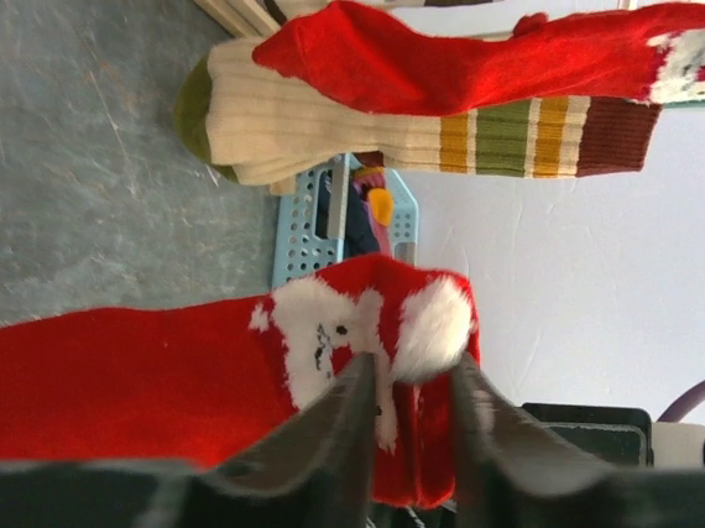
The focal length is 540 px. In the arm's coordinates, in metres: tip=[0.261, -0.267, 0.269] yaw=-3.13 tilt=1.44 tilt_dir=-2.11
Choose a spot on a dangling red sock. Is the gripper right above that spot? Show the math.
Dangling red sock: pixel (95, 383)
Where the gripper would land: (177, 366)
Offset right in the picture ~ -0.003 m
Offset up in the picture ~ -0.005 m
Picture right, in the arm's axes = (cos(yaw), sin(yaw)) = (cos(-3.13), sin(-3.13)) = (-1.000, -0.012)
Picture up, in the arm's axes = (-sin(yaw), cos(yaw)) = (0.012, -1.000)
Move = offset right * picture right + offset up * picture up = -0.003 * (-1.000, -0.012) + (-0.005) * (0.012, -1.000) = (0.003, 0.005) m
New position = tip + move = (0.261, -0.267) + (0.003, 0.005) = (0.264, -0.262) m
Length of the move = sqrt(0.003**2 + 0.005**2) = 0.006 m
Lined up (within 0.02 m)? 0.006 < 0.02, so yes
